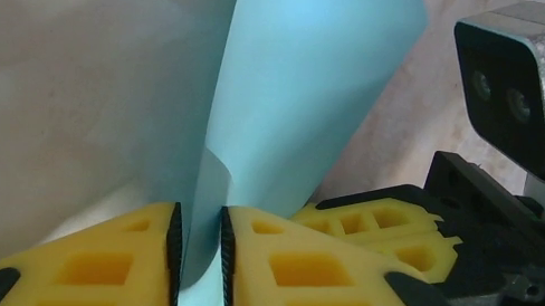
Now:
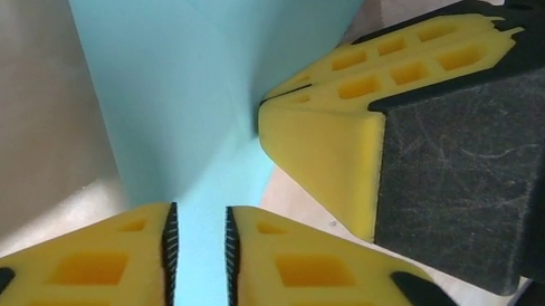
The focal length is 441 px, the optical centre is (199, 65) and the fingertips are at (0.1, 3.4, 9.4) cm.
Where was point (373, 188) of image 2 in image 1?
out of view
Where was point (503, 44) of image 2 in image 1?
[447, 254]
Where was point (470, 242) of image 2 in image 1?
out of view
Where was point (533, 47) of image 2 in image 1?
[472, 265]
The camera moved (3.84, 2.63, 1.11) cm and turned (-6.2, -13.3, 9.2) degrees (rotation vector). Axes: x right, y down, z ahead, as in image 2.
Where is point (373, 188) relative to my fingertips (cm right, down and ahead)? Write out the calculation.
Same point in image 1: out of view, so can't triangulate
Depth ≈ 9.9 cm
Right of the camera = (x − centre x) × depth ÷ focal length = (373 − 199) × 9.9 ÷ 441 = 3.9 cm
Down from the camera = (y − centre y) × depth ÷ focal length = (188 − 65) × 9.9 ÷ 441 = 2.8 cm
From the fingertips = (right, down, depth) − fingertips = (3.9, 2.8, 9.9) − (0.1, 3.4, 9.4) = (3.8, -0.6, 0.5) cm
Would the fingertips close on that exact spot? maybe
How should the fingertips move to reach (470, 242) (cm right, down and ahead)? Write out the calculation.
Same point in image 1: out of view, so can't triangulate
Depth ≈ 9.8 cm
Right of the camera = (x − centre x) × depth ÷ focal length = (470 − 199) × 9.8 ÷ 441 = 6.0 cm
Down from the camera = (y − centre y) × depth ÷ focal length = (242 − 65) × 9.8 ÷ 441 = 3.9 cm
From the fingertips = (right, down, depth) − fingertips = (6.0, 3.9, 9.8) − (0.1, 3.4, 9.4) = (5.9, 0.5, 0.4) cm
Would the fingertips close on that exact spot? no
